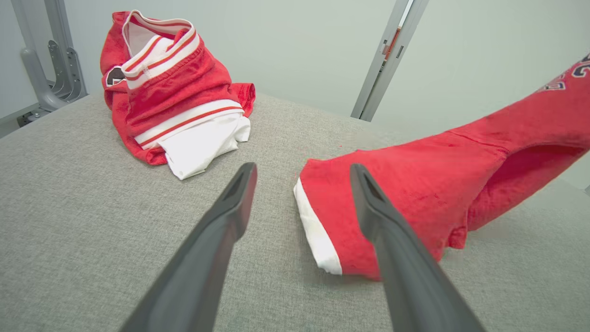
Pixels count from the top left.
[INFO] depth to the garment near (419, 184): 7.3 inches
[INFO] pixel (175, 218) vs pixel (400, 264) depth delta: 5.4 inches
[INFO] camera depth of pixel (223, 54): 28.2 inches
[INFO] pixel (297, 82) distance from viewpoint: 29.3 inches
[INFO] distance camera to pixel (435, 52): 25.8 inches
[INFO] farther object (pixel (350, 325) | pixel (172, 74)): Pixel (172, 74)
[INFO] estimated 3D distance, pixel (400, 264) to the garment near (419, 184): 5.5 inches
[INFO] pixel (175, 218) → pixel (297, 82) length: 25.2 inches
